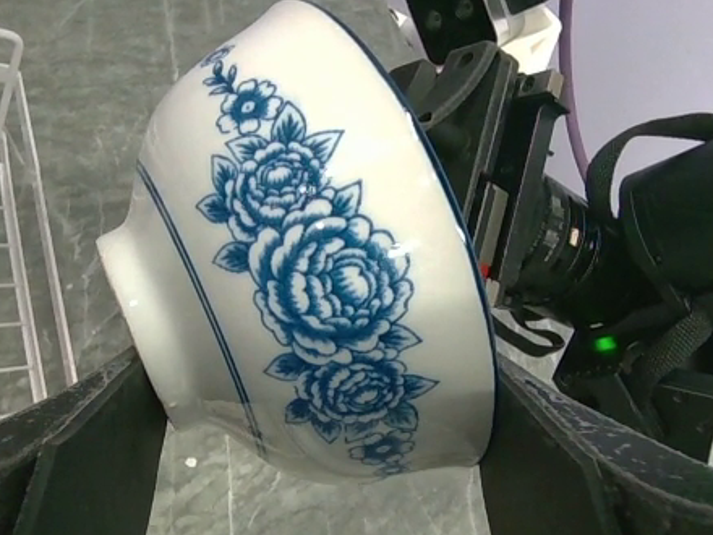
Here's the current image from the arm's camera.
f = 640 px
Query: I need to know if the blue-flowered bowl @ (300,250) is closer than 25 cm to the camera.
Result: Yes
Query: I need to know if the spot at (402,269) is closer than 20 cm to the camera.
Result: Yes
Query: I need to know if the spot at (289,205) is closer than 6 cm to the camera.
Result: No
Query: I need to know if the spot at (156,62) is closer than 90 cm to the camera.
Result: Yes
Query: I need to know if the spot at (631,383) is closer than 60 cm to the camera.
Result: Yes
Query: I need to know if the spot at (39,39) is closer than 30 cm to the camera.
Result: No
